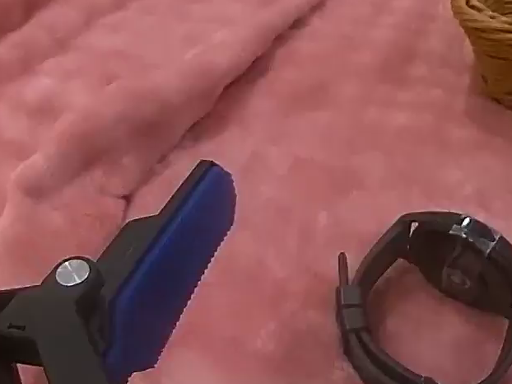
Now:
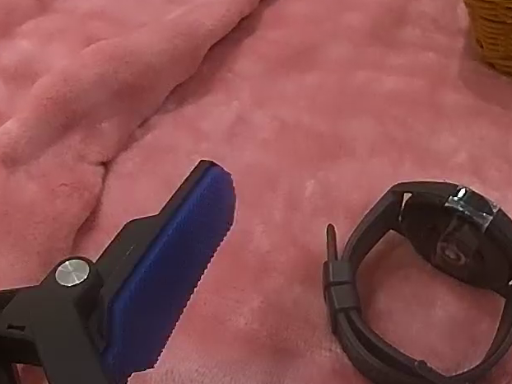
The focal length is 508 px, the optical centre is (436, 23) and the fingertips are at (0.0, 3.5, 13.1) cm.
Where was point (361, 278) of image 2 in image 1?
[372, 302]
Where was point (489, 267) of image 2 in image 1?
[492, 290]
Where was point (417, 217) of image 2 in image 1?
[424, 245]
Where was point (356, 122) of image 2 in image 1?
[366, 157]
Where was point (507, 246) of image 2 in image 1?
[508, 270]
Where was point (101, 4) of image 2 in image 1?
[119, 43]
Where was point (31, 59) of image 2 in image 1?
[53, 96]
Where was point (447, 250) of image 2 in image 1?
[452, 275]
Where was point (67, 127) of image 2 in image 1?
[89, 161]
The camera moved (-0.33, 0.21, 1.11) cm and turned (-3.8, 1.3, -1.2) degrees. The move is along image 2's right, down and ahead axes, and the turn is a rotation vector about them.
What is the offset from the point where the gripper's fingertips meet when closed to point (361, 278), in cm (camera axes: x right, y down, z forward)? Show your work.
Match in image 1: (372, 302)
Lens distortion: too large to triangulate
Estimated depth ≈ 15.6 cm
Right of the camera ≈ -2.5 cm
Down from the camera ≈ 8.7 cm
From the fingertips = (right, down, depth) - fingertips = (-2.5, 8.7, 15.6) - (0.0, 3.5, 13.1) = (-2.5, 5.2, 2.5) cm
Between the fingers? no
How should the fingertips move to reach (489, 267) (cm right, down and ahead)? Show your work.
Match in image 1: (492, 290)
Lens distortion: too large to triangulate
Estimated depth ≈ 15.1 cm
Right of the camera ≈ 1.7 cm
Down from the camera ≈ 7.9 cm
From the fingertips = (right, down, depth) - fingertips = (1.7, 7.9, 15.1) - (0.0, 3.5, 13.1) = (1.7, 4.4, 2.0) cm
Between the fingers? no
